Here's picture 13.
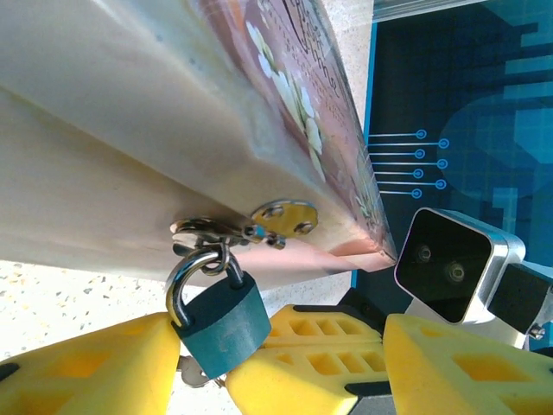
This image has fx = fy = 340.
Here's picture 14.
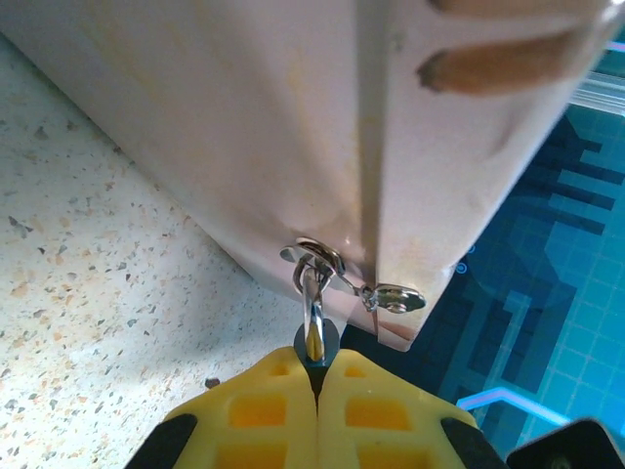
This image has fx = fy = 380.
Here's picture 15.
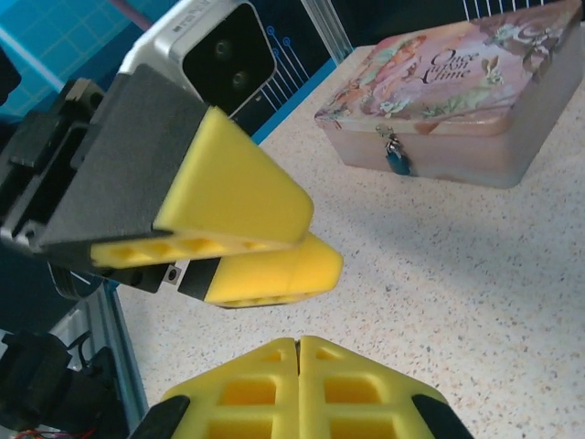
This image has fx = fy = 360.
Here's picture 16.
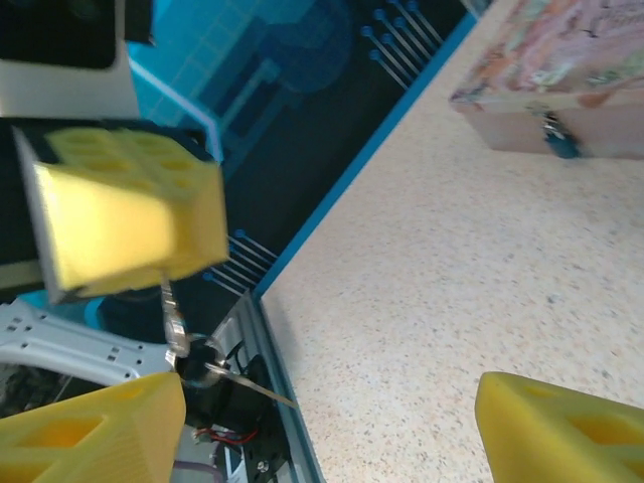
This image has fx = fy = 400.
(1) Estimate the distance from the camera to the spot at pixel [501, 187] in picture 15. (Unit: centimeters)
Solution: 35.0 centimetres.
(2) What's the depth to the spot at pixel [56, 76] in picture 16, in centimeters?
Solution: 14.1 centimetres.
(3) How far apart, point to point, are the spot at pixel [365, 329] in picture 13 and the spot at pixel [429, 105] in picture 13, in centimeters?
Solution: 58.6 centimetres.
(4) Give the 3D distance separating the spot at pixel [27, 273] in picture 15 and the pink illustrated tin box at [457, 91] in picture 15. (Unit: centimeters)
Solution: 75.1 centimetres.
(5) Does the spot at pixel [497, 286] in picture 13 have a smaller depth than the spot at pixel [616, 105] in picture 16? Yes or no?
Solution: Yes.
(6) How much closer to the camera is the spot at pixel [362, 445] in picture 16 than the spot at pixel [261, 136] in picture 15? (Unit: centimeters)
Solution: 37.7 centimetres.
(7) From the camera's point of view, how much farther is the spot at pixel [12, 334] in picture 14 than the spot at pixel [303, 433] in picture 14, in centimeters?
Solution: 4.0 centimetres.
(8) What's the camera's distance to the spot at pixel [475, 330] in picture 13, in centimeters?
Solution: 14.0 centimetres.
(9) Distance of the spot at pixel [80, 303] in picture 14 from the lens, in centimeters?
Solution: 11.4 centimetres.
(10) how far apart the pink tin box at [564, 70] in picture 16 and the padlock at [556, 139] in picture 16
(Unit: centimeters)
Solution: 5.9 centimetres.
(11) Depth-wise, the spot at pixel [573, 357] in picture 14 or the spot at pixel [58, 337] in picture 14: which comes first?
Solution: The spot at pixel [58, 337] in picture 14.
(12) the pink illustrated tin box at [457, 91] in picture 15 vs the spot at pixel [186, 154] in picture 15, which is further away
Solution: The pink illustrated tin box at [457, 91] in picture 15.
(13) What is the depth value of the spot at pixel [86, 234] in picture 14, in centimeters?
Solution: 10.6 centimetres.
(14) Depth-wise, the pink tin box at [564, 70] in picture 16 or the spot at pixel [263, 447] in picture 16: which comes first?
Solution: The pink tin box at [564, 70] in picture 16.
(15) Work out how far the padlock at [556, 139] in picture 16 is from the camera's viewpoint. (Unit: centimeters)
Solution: 36.3 centimetres.
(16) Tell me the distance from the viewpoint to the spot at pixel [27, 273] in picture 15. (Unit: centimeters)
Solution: 65.3 centimetres.
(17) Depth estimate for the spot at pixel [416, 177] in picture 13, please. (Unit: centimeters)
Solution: 61.7 centimetres.
